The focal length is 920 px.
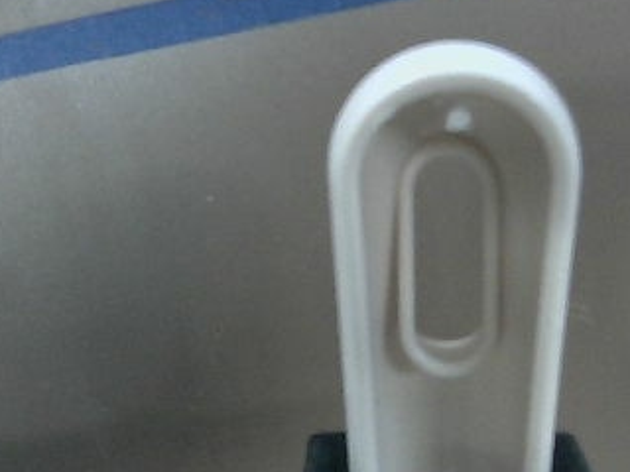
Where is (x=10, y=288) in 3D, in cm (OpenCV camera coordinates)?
(-7.5, 1.3, 23.5)

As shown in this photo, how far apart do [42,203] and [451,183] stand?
99 mm

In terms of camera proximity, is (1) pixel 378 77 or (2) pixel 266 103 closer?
(1) pixel 378 77

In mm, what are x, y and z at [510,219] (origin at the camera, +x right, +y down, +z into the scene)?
(29, -3, 136)

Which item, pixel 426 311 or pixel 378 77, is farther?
pixel 426 311

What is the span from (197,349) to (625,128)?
115mm

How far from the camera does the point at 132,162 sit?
8.72 inches

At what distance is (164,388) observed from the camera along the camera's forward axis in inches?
9.25

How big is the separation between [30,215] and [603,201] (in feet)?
0.45

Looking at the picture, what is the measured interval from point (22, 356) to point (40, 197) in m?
0.04

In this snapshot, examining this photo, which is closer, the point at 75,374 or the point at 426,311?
the point at 426,311

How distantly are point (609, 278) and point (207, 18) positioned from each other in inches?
4.32

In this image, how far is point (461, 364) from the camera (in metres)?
0.14

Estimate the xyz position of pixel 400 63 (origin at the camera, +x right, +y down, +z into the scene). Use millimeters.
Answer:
(11, -23, 123)

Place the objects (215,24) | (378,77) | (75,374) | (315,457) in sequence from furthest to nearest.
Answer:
1. (75,374)
2. (215,24)
3. (315,457)
4. (378,77)

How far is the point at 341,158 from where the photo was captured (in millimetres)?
120

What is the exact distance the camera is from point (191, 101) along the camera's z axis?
8.50 inches

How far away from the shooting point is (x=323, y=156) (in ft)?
0.70

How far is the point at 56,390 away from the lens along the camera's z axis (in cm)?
24.0

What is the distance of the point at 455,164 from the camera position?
0.20 m

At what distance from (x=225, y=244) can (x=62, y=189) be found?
41 mm

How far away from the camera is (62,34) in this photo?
217 mm

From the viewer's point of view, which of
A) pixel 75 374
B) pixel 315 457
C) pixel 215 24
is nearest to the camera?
pixel 315 457
